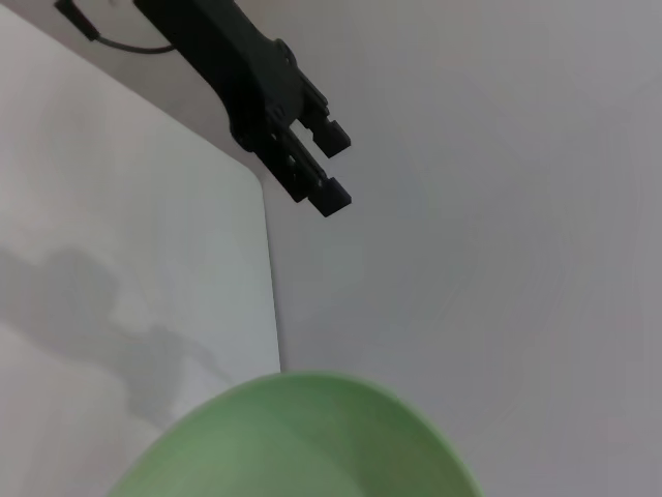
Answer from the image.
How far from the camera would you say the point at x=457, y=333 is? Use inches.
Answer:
~21.3 in
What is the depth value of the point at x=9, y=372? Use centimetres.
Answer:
~43.1 cm
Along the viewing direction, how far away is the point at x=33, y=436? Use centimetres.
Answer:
~42.0 cm
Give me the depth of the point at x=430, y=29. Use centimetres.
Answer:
~74.2 cm
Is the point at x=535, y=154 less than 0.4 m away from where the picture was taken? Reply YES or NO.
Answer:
NO
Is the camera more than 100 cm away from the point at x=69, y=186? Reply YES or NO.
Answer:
NO
